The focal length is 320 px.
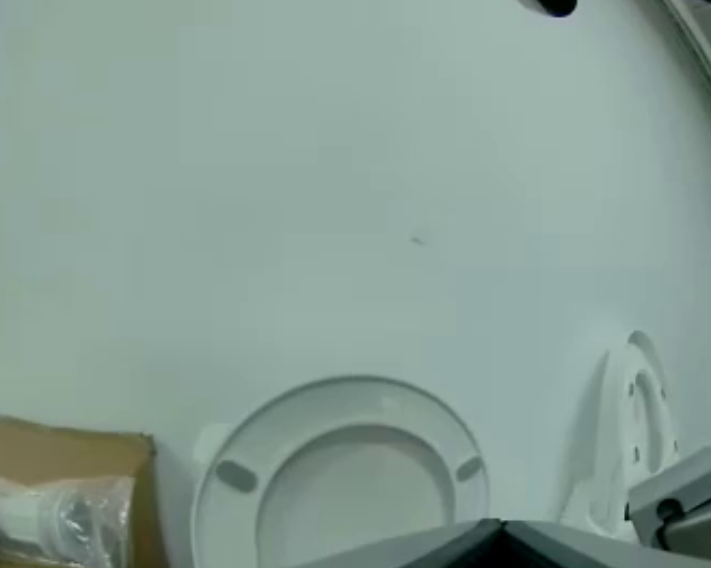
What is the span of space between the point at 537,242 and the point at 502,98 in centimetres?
34.4

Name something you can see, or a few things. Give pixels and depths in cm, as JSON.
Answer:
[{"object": "raised toilet seat", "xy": [351, 465], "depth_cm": 32.9}]

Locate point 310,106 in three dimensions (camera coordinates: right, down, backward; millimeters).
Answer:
(-89, -294, -568)

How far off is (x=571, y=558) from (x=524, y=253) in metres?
0.71

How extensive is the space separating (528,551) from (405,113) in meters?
0.68

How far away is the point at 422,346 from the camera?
23.16 inches

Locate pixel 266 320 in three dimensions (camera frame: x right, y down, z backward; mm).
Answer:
(-136, 53, -530)

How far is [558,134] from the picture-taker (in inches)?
28.15

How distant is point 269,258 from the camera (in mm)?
538

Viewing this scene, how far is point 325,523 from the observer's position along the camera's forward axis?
1.018ft

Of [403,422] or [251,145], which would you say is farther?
[251,145]

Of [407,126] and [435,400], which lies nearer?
[435,400]

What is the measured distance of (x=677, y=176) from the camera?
906 mm

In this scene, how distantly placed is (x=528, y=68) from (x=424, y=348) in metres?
0.73

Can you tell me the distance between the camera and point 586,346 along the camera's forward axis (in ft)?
2.33

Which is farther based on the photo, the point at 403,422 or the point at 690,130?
the point at 690,130

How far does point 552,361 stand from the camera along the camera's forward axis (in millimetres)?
673

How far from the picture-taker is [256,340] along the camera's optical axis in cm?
52.3
